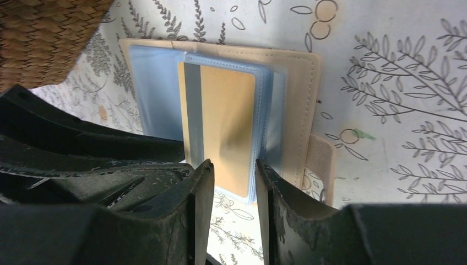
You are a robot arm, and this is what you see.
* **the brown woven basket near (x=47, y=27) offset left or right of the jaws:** left by 15.0 centimeters
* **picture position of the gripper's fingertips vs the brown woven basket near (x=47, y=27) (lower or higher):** lower
